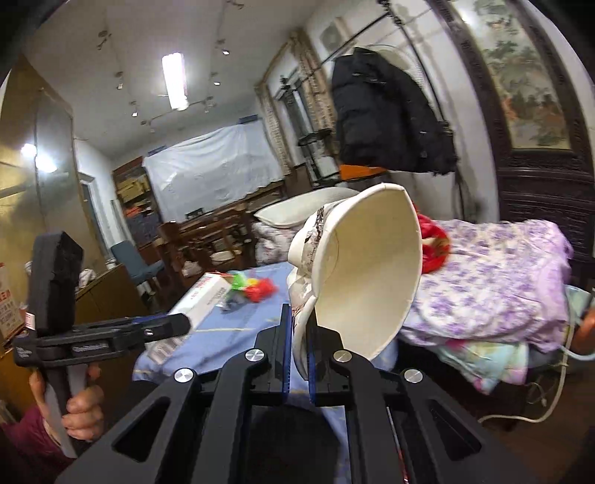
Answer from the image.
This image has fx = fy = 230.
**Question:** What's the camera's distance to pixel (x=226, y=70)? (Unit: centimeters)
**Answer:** About 205.8 centimeters from the camera.

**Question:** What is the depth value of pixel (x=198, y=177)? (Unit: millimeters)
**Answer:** 3087 millimeters, roughly.

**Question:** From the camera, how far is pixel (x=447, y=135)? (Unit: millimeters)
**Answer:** I'd say 870 millimeters.

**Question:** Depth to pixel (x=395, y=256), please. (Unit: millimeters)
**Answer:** Estimated at 138 millimeters.

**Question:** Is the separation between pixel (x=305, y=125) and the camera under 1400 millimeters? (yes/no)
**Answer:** No.

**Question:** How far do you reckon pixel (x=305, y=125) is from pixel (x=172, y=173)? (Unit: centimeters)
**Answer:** It's about 204.3 centimeters.

